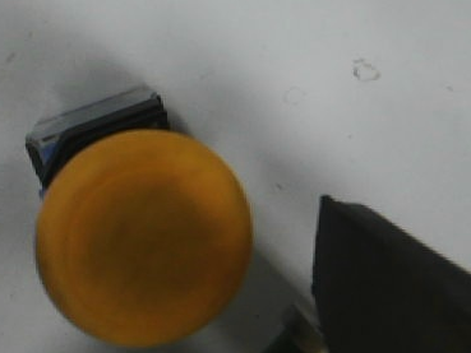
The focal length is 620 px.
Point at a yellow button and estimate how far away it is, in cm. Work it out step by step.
Pixel: (144, 223)
Edge pixels: (143, 130), (143, 345)
Size in the image = 345 - 130 = 215 px
Real size ≈ 3.8 cm
Depth = focal length · real size / size in the image = 620 · 3.8 / 215 = 11.0 cm
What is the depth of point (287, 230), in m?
0.194
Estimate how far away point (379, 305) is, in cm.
9.5
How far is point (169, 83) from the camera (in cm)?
18.2
